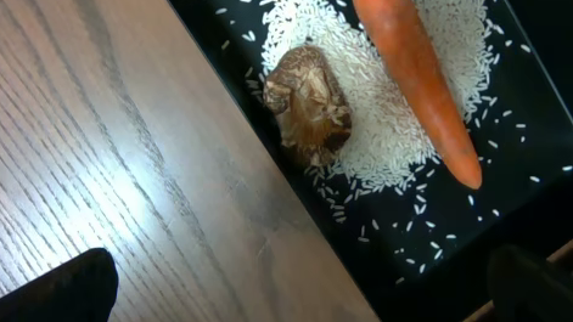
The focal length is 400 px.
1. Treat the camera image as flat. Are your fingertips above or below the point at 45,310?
above
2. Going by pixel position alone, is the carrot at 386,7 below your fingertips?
no
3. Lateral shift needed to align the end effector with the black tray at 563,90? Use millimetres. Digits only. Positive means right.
167
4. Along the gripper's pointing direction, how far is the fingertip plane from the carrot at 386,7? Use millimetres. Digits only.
144
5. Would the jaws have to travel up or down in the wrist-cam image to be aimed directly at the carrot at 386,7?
up
